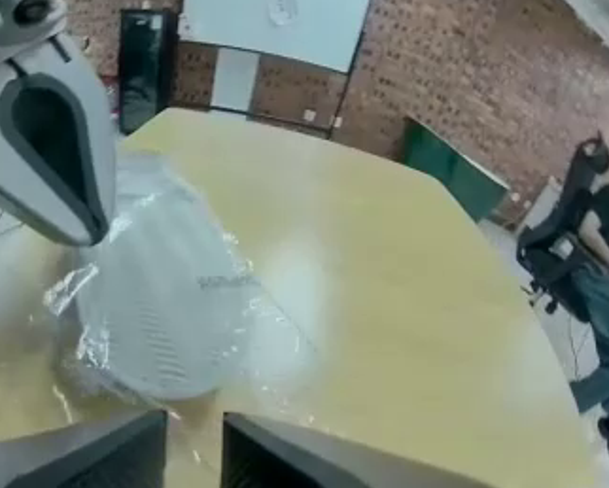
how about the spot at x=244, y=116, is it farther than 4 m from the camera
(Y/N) N
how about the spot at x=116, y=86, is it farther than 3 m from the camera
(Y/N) N
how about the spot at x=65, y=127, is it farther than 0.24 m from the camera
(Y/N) N
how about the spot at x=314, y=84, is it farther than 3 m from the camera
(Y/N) N
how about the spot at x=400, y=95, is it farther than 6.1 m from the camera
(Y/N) N
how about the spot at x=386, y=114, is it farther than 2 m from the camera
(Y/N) Y
